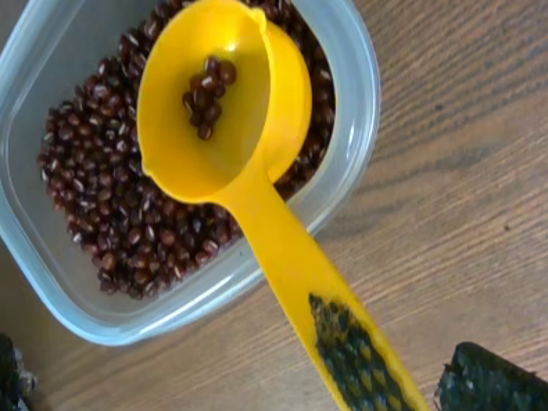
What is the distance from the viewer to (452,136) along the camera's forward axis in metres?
0.174

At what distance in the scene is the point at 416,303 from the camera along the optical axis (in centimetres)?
19.5

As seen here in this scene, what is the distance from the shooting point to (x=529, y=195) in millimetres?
169

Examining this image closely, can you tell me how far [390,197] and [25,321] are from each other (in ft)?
0.905

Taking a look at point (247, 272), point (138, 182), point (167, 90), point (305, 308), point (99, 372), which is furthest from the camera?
point (99, 372)

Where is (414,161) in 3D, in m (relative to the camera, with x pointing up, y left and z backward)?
(0.017, -0.055, -0.182)

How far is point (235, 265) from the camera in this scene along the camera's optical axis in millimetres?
141

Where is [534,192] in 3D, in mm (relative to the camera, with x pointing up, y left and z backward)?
(5, -92, -168)

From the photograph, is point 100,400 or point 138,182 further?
point 100,400

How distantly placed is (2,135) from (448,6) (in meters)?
0.181

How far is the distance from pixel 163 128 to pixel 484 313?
14.4 centimetres

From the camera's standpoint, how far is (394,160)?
7.26 inches

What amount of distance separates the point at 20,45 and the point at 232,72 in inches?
3.07

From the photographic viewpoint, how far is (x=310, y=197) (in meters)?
0.128

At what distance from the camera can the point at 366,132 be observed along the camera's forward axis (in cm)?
11.8

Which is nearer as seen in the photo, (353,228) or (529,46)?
(529,46)

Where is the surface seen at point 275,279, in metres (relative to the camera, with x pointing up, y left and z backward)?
(-0.020, 0.000, -0.123)

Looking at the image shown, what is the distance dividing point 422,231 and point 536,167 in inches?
1.80

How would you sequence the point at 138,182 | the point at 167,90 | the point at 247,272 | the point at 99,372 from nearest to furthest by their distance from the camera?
the point at 247,272
the point at 167,90
the point at 138,182
the point at 99,372

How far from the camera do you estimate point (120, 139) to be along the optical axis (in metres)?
0.186

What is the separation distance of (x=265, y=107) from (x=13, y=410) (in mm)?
96

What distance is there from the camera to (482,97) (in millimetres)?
167

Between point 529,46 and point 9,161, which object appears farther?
point 9,161
